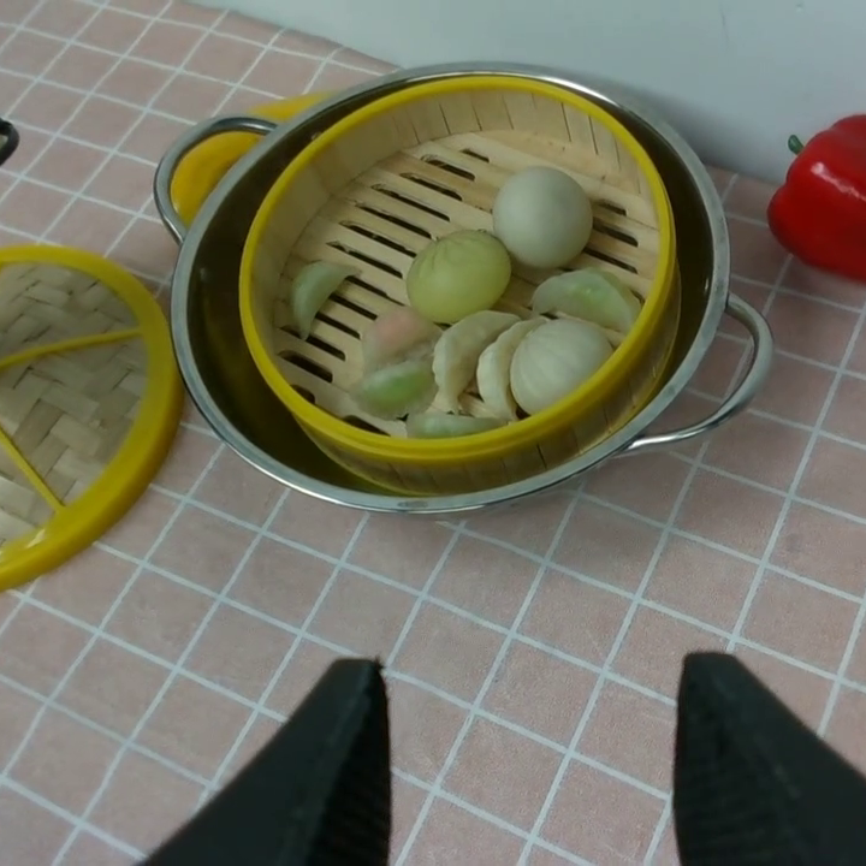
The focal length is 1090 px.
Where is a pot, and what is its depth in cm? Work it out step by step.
Location: (241, 407)
Endpoints: (178, 358), (723, 216)
Apparent span = sqrt((723 - 178)**2 + (358 - 216)**2) = 563 px
Actual span ~ 27.5 cm
Distance from the camera = focal length * actual span / apparent span = 1090 * 27.5 / 563 = 53.2 cm
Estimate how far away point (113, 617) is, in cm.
55.1
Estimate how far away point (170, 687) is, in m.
0.528
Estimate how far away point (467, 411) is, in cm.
53.4
